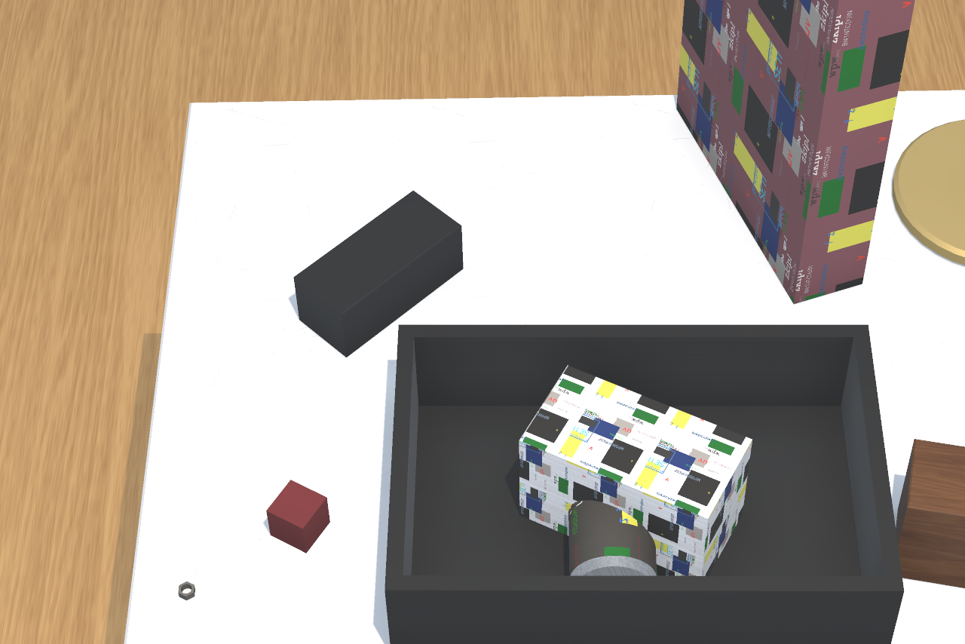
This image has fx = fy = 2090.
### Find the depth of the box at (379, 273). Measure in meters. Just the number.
1.41

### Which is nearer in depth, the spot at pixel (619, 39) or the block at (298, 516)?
block at (298, 516)

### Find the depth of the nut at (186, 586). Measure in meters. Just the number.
1.30

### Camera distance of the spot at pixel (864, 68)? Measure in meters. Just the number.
1.28

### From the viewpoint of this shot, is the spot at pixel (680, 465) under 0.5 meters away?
no

